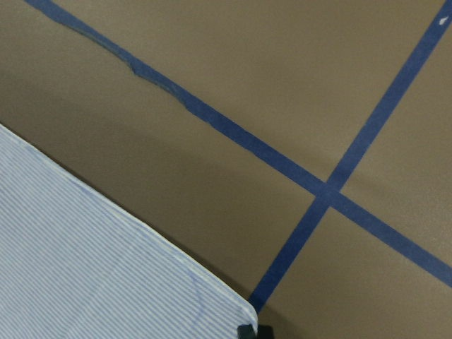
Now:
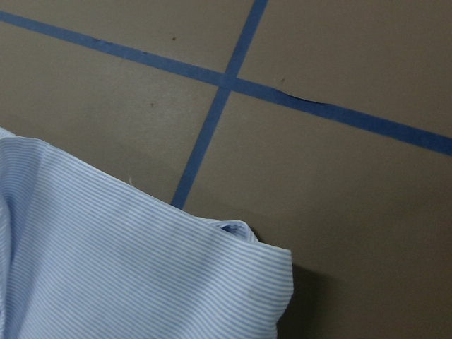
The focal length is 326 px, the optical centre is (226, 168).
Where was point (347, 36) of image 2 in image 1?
out of view
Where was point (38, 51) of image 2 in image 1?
out of view
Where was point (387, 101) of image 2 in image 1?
out of view
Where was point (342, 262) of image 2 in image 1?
out of view
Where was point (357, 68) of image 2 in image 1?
out of view
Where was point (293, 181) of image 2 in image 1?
out of view
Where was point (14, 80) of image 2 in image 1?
out of view
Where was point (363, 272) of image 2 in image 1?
out of view
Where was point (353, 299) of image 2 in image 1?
out of view
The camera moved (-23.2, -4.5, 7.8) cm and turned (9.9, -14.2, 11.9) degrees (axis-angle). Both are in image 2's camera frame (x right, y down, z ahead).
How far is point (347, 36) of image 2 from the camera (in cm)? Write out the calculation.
In image 1: out of view, so can't triangulate
Depth ≈ 21.3 cm
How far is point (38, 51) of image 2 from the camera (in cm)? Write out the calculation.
In image 1: out of view, so can't triangulate
Depth ≈ 30.0 cm
